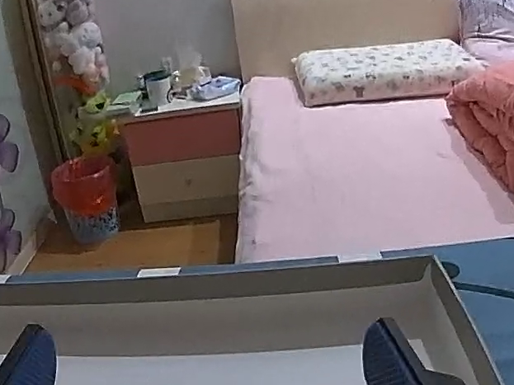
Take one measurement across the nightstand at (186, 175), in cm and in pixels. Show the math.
Actual size ≈ 46.1 cm
Edge pixels: (177, 100), (191, 217)
Size in the image = √((191 - 177)² + (217 - 100)²) = 118 px
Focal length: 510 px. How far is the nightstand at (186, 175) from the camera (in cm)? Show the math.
Depth = focal length × actual size / size in the image = 510 × 46.1 / 118 = 199.2 cm
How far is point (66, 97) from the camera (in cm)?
208.7
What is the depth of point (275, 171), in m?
1.237
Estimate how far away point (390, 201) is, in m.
1.020
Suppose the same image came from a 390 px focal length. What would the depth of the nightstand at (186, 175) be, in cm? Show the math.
Depth = focal length × actual size / size in the image = 390 × 46.1 / 118 = 152.4 cm
